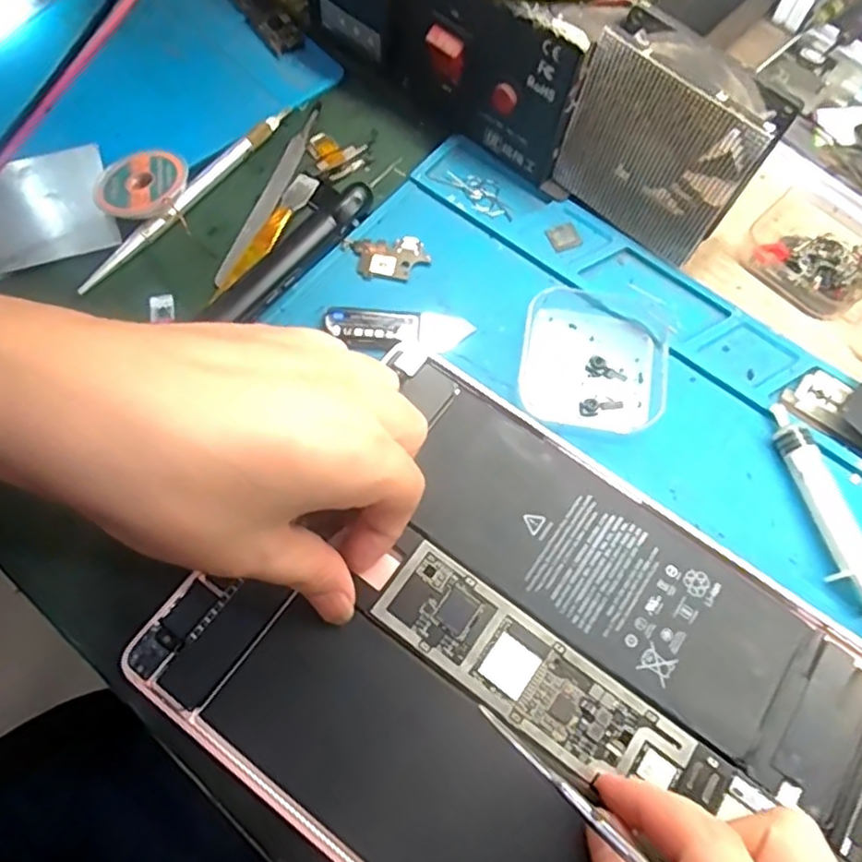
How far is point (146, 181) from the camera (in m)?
0.305
